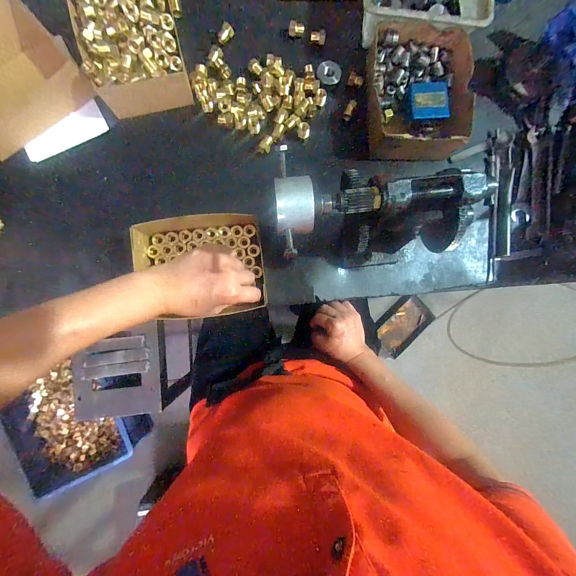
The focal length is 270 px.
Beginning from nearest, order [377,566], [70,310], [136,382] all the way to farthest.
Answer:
[377,566], [70,310], [136,382]

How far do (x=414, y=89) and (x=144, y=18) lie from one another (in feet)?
1.205

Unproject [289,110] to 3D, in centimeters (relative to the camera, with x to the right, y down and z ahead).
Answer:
(0.3, -25.6, 38.7)

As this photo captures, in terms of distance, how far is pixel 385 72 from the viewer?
0.394 meters

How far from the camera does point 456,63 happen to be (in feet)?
1.241

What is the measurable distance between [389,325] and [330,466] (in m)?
0.844

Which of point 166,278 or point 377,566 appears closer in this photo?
point 377,566

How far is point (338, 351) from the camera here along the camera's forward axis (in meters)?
0.470

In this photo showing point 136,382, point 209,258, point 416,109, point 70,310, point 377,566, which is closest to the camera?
point 377,566

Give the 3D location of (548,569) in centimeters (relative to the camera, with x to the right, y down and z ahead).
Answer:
(17.9, 19.4, 18.5)

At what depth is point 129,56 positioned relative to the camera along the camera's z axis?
33.6 cm

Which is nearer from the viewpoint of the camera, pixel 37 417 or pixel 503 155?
pixel 503 155

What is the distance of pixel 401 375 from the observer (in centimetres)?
97.9

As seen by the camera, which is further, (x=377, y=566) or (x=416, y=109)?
(x=416, y=109)

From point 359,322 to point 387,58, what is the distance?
0.406 metres

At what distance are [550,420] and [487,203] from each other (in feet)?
2.242

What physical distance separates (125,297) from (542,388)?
97.0 cm

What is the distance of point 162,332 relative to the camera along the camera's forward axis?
62.0cm

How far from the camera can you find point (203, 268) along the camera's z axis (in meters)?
0.289

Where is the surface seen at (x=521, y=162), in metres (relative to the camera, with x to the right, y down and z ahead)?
(0.359, -0.192, 0.413)

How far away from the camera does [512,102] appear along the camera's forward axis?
0.407 metres

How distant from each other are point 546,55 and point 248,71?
16.25 inches

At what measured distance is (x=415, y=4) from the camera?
1.305ft
